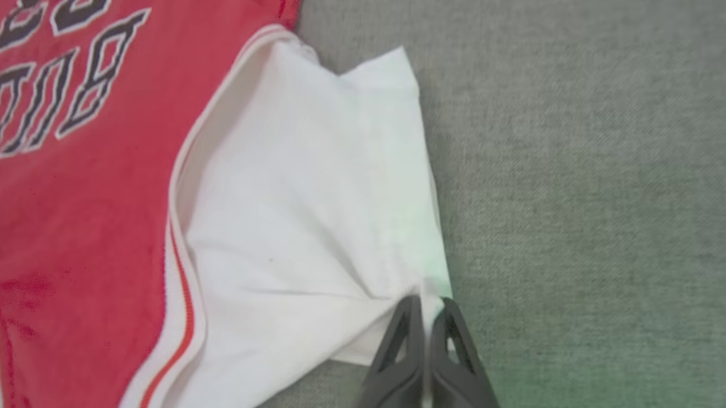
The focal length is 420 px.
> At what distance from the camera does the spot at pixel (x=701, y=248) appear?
99 millimeters
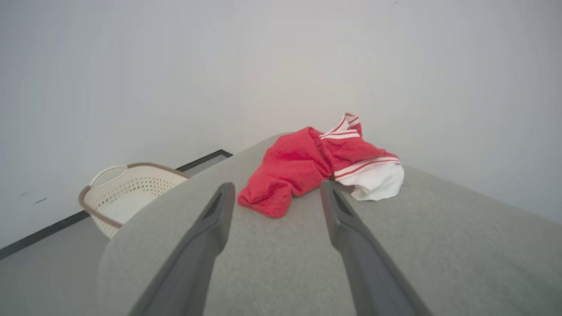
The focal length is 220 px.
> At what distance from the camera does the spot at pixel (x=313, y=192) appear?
348 millimeters
